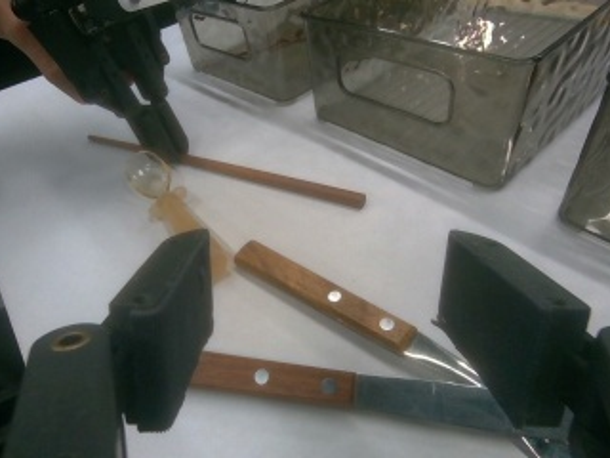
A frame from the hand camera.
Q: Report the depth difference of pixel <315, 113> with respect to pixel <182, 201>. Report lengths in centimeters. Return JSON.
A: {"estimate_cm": 6.5}
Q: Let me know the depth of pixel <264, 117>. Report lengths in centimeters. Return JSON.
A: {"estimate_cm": 33.3}
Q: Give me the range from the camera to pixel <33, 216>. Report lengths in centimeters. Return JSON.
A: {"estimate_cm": 27.7}
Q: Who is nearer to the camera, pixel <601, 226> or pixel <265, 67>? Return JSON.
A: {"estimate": "pixel <601, 226>"}
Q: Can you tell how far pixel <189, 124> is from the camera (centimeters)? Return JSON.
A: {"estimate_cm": 33.9}
